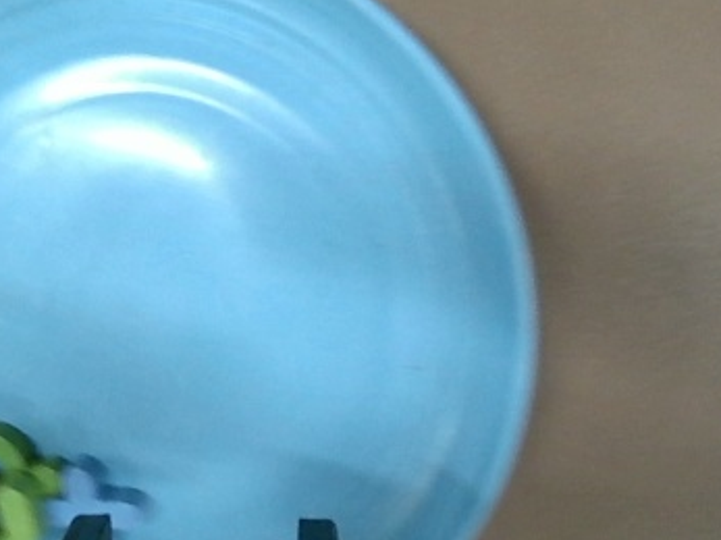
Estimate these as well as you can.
Out of the spot at (441,133) and the spot at (597,520), which one is the farther away?
the spot at (597,520)
How much distance separates the camera from the spot at (206,38)? (Unit: centimeters)
19.6 centimeters
The spot at (597,520) is how far from the spot at (239,65)? (Unit: centimeters)
15.3 centimeters
distance from camera to the spot at (200,250)? (Unit: centimeters)
20.9 centimeters
